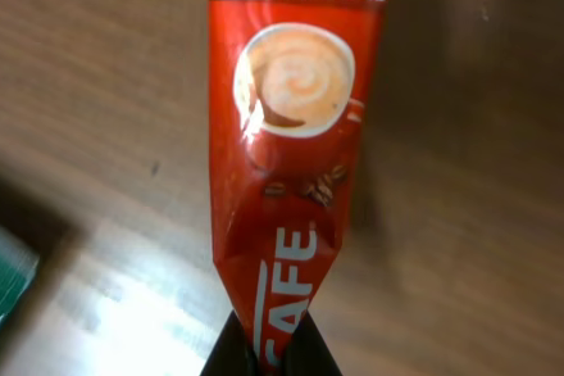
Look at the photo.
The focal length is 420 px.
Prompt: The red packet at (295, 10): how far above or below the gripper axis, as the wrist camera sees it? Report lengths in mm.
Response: You need 70 mm up.

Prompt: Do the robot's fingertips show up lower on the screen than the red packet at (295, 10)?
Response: Yes.

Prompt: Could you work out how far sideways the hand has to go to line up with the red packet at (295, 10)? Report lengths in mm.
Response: Should be 5 mm right.

